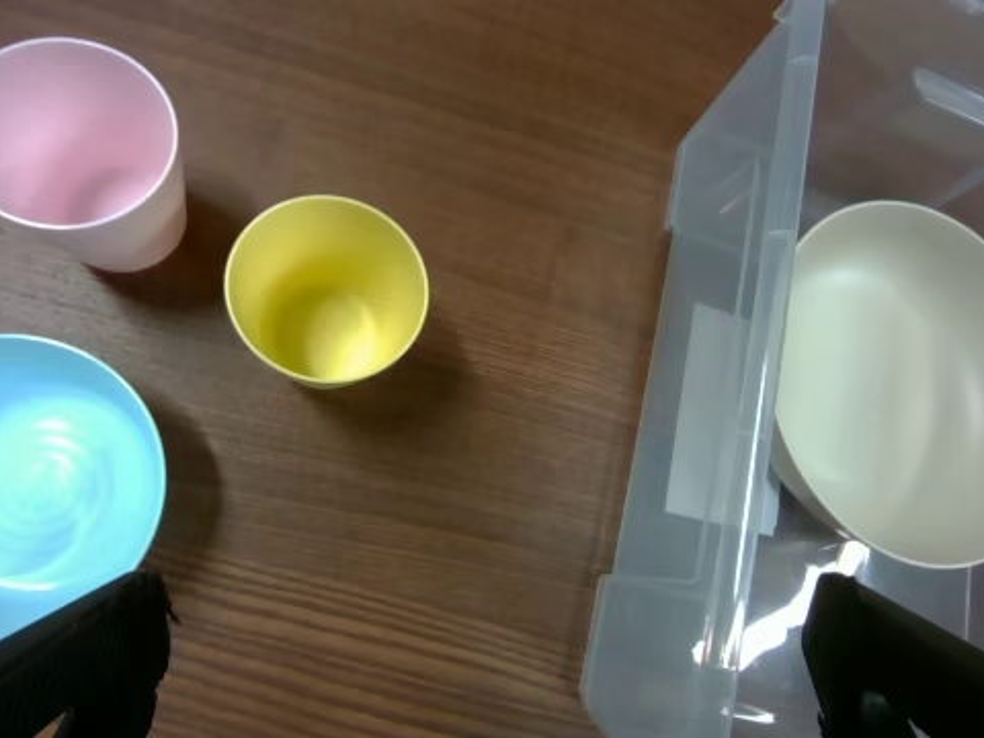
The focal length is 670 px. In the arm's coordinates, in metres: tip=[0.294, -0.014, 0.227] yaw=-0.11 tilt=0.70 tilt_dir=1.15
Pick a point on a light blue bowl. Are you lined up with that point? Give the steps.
Light blue bowl: at (1, 468)
Going straight down, the gripper lands at: (366, 535)
Gap right in the image: about -0.159 m
Gap up in the image: about 0.028 m
Image right, in the arm's axes = (cos(yaw), sin(yaw)) = (cos(-0.11), sin(-0.11)) = (0.994, -0.110)
Image up, in the arm's axes = (-sin(yaw), cos(yaw)) = (0.110, 0.994)
Move = gap right * image right + gap up * image up = -0.159 * (0.994, -0.110) + 0.028 * (0.110, 0.994) = (-0.155, 0.045) m
Target = tip + move = (0.294, -0.014) + (-0.155, 0.045) = (0.139, 0.031) m
Distance to move = sqrt((-0.155)^2 + 0.045^2) = 0.161 m
Lined up (within 0.02 m)? 0.161 >= 0.02, so no
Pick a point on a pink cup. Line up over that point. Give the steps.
Pink cup: at (60, 119)
Going straight down, the gripper lands at: (366, 535)
Gap right in the image: about -0.140 m
Gap up in the image: about 0.172 m
Image right, in the arm's axes = (cos(yaw), sin(yaw)) = (cos(-0.11), sin(-0.11)) = (0.994, -0.110)
Image up, in the arm's axes = (-sin(yaw), cos(yaw)) = (0.110, 0.994)
Move = gap right * image right + gap up * image up = -0.140 * (0.994, -0.110) + 0.172 * (0.110, 0.994) = (-0.120, 0.186) m
Target = tip + move = (0.294, -0.014) + (-0.120, 0.186) = (0.174, 0.172) m
Distance to move = sqrt((-0.120)^2 + 0.186^2) = 0.221 m
Lined up to begin with (within 0.02 m)? 0.221 >= 0.02, so no
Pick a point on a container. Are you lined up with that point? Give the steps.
Container: at (921, 101)
Going straight down, the gripper lands at: (366, 535)
Gap right in the image: about 0.236 m
Gap up in the image: about 0.199 m
Image right, in the arm's axes = (cos(yaw), sin(yaw)) = (cos(-0.11), sin(-0.11)) = (0.994, -0.110)
Image up, in the arm's axes = (-sin(yaw), cos(yaw)) = (0.110, 0.994)
Move = gap right * image right + gap up * image up = 0.236 * (0.994, -0.110) + 0.199 * (0.110, 0.994) = (0.256, 0.172) m
Target = tip + move = (0.294, -0.014) + (0.256, 0.172) = (0.550, 0.158) m
Distance to move = sqrt(0.256^2 + 0.172^2) = 0.308 m
Lined up (within 0.02 m)? 0.308 >= 0.02, so no
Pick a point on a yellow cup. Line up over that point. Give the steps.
Yellow cup: at (329, 290)
Going straight down, the gripper lands at: (366, 535)
Gap right in the image: about -0.024 m
Gap up in the image: about 0.119 m
Image right, in the arm's axes = (cos(yaw), sin(yaw)) = (cos(-0.11), sin(-0.11)) = (0.994, -0.110)
Image up, in the arm's axes = (-sin(yaw), cos(yaw)) = (0.110, 0.994)
Move = gap right * image right + gap up * image up = -0.024 * (0.994, -0.110) + 0.119 * (0.110, 0.994) = (-0.011, 0.121) m
Target = tip + move = (0.294, -0.014) + (-0.011, 0.121) = (0.283, 0.107) m
Distance to move = sqrt((-0.011)^2 + 0.121^2) = 0.121 m
Lined up to begin with (within 0.02 m)? 0.121 >= 0.02, so no
